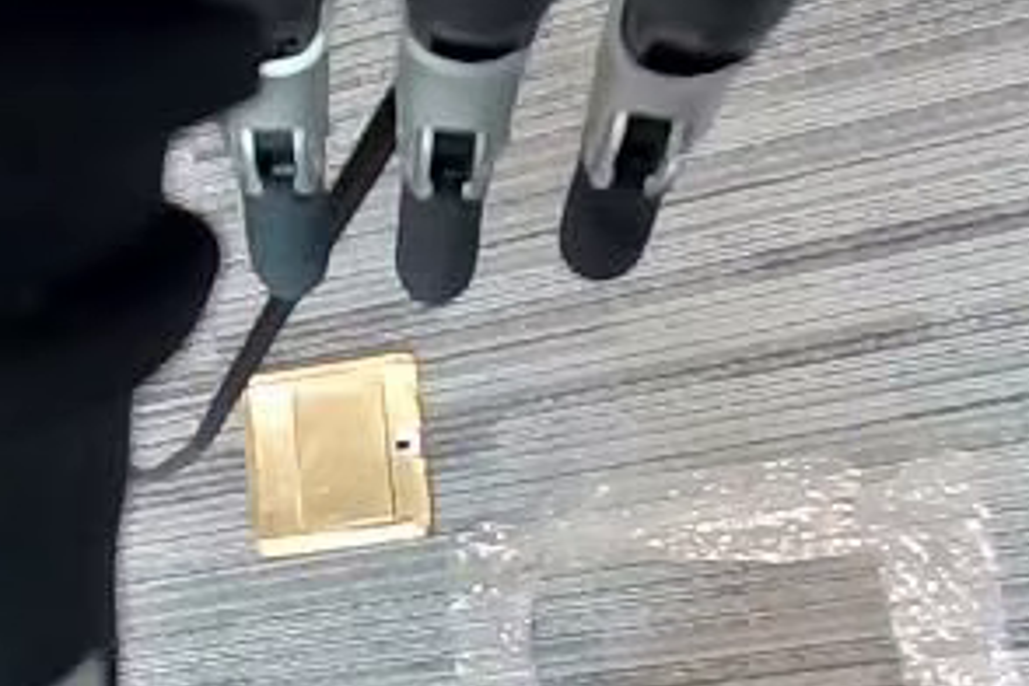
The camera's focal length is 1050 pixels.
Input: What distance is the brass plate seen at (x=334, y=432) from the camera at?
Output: I'd estimate 635 mm.
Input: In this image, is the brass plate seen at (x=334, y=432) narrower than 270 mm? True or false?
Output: true
